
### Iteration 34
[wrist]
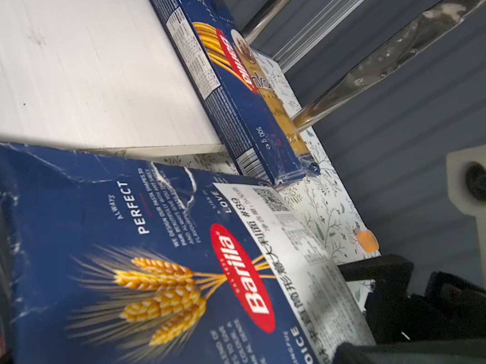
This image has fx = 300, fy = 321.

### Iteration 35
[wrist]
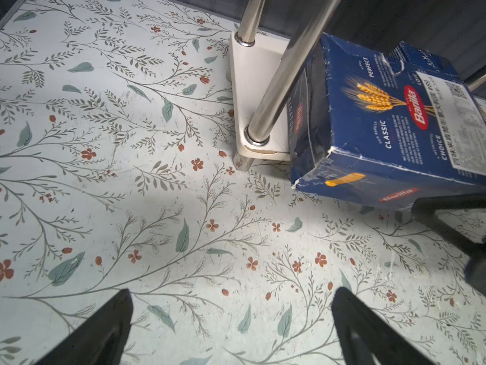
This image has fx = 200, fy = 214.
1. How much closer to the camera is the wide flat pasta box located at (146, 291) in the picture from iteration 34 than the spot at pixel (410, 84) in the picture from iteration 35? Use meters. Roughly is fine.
0.12 m
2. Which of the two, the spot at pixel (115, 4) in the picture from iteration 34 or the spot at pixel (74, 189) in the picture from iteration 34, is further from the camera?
the spot at pixel (115, 4) in the picture from iteration 34
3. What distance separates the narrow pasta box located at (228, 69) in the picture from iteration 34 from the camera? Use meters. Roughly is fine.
0.32 m
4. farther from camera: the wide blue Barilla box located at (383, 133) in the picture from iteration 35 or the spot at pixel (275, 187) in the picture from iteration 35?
the spot at pixel (275, 187) in the picture from iteration 35
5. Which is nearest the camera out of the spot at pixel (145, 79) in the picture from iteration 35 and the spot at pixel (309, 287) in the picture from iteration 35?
the spot at pixel (309, 287) in the picture from iteration 35
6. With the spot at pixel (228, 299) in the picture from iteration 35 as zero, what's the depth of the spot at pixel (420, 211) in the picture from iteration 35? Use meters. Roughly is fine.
-0.04 m
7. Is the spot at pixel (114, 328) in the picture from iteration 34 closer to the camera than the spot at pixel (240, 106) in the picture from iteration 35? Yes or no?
yes
